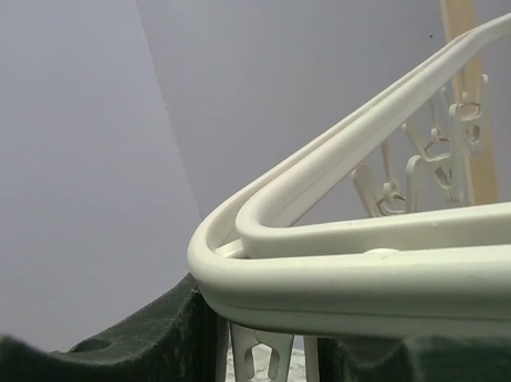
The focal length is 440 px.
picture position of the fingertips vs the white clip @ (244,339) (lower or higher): higher
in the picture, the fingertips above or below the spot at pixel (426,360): above
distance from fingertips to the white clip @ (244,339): 4 centimetres
